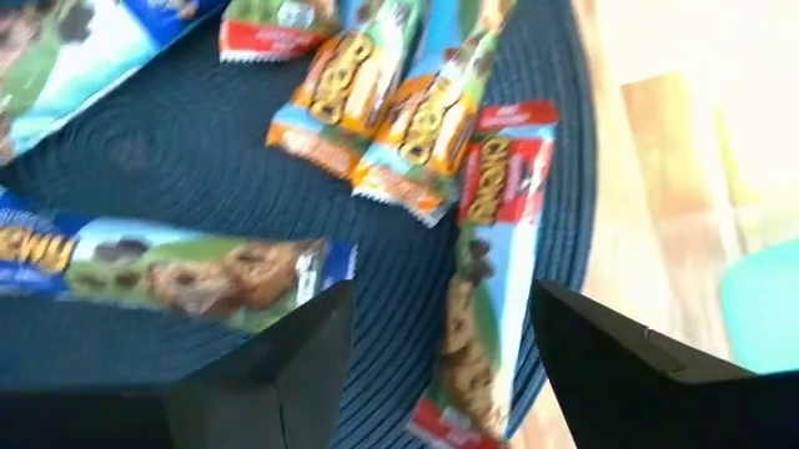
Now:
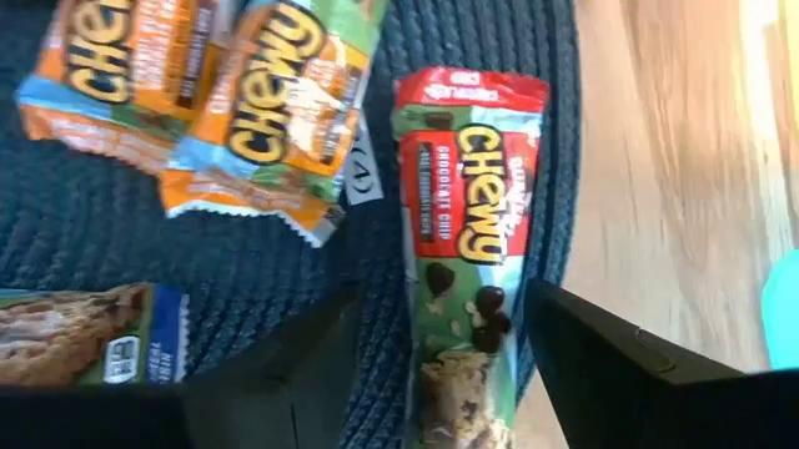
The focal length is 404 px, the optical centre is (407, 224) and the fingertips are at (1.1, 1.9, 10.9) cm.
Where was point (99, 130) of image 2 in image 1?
[309, 140]
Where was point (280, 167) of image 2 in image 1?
[423, 169]
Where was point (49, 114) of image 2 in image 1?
[284, 128]
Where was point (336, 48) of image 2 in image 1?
[464, 101]
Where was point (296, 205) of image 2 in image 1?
[421, 197]
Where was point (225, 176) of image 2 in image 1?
[389, 172]
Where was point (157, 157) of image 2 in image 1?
[337, 159]
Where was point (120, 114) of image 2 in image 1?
[328, 130]
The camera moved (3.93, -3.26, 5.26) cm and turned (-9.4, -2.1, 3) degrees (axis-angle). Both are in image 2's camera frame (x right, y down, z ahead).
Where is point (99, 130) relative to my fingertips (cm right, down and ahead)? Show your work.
Same point in image 1: (309, 140)
Lens distortion: small
Corrected for the turn = (309, 140) rotated by (9.4, 2.1, -3) degrees = (314, 74)
Disparity in x = 314 - 99 = 215 px
Pixels from centre = 314 - 407 = -93 px
Depth = (focal length * move right - pixels from centre * move ahead) / disparity = (404 * 3.93 - (-93) * 5.26) / 215 = (1587.72 - (-489.18)) / 215 = 2076.9 / 215 = 9.7 cm
Right of the camera = (x - centre x) * depth / focal length = (99 - 407) * 9.7 / 404 = -7.4 cm
Down from the camera = (y - centre y) * depth / focal length = (130 - 224) * 9.7 / 404 = -2.3 cm
Offset = (right, down, depth) - fingertips = (-7.4, -2.3, 9.7) - (1.1, 1.9, 10.9) = (-8.5, -4.2, -1.2) cm
Is that point where the fingertips would close? no
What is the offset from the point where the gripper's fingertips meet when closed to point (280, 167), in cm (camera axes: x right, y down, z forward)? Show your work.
Same point in image 1: (423, 169)
Lens distortion: small
Corrected for the turn = (423, 169) rotated by (9.4, 2.1, -3) degrees = (434, 98)
Disparity in x = 434 - 280 = 154 px
Pixels from centre = 434 - 407 = 27 px
Depth = (focal length * move right - pixels from centre * move ahead) / disparity = (404 * 3.93 - 27 * 5.26) / 154 = (1587.72 - 142.02) / 154 = 1445.7 / 154 = 9.4 cm
Right of the camera = (x - centre x) * depth / focal length = (280 - 407) * 9.4 / 404 = -3.0 cm
Down from the camera = (y - centre y) * depth / focal length = (167 - 224) * 9.4 / 404 = -1.3 cm
Offset = (right, down, depth) - fingertips = (-3.0, -1.3, 9.4) - (1.1, 1.9, 10.9) = (-4.1, -3.2, -1.5) cm
Is that point where the fingertips would close? no
